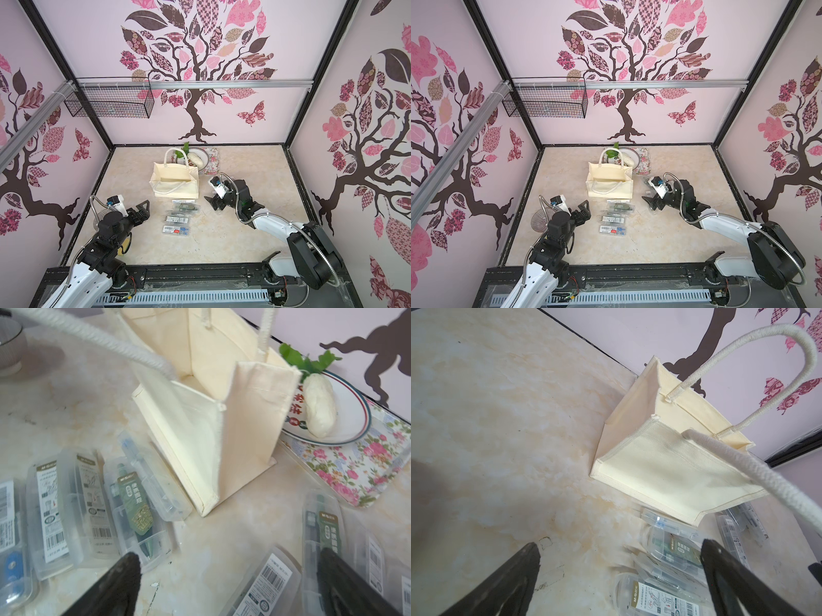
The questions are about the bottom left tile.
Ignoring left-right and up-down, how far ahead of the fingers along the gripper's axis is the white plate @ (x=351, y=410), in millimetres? Roughly 285 mm
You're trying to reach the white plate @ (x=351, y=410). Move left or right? Right
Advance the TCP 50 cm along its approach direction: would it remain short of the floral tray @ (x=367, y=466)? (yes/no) No
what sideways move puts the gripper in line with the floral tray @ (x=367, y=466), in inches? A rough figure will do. 8 in to the right
